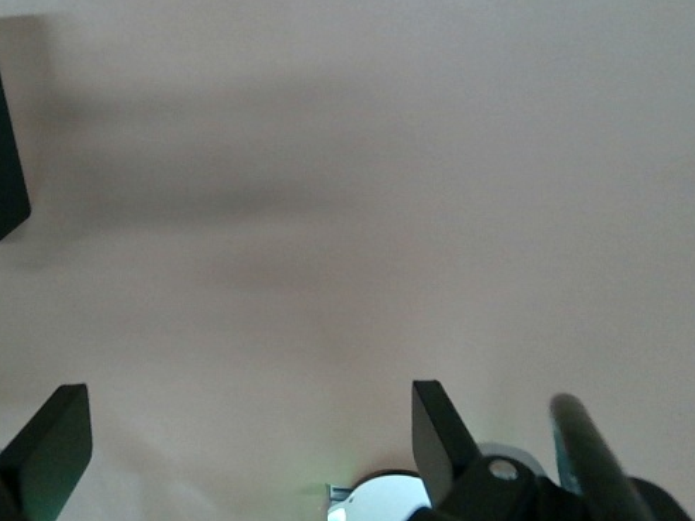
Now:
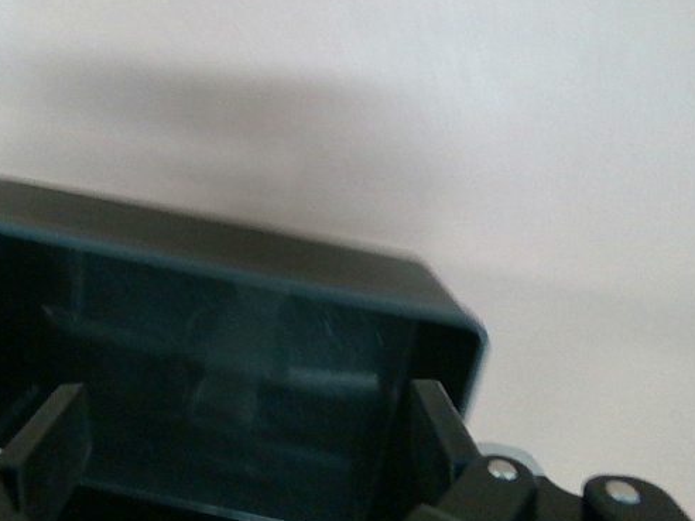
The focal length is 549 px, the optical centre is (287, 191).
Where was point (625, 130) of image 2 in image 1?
out of view
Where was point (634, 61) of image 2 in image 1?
out of view
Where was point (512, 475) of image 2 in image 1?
on the gripper
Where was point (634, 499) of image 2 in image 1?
on the gripper
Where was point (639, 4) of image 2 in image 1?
out of view
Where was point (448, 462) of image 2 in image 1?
on the gripper
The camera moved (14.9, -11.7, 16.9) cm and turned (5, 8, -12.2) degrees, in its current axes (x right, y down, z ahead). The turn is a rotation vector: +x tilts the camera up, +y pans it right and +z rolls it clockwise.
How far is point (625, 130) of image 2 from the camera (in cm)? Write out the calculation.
Same point in image 1: out of view, so can't triangulate
Estimated depth ≈ 32.4 cm
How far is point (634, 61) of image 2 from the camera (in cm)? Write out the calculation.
Same point in image 1: out of view, so can't triangulate
Estimated depth ≈ 31.5 cm
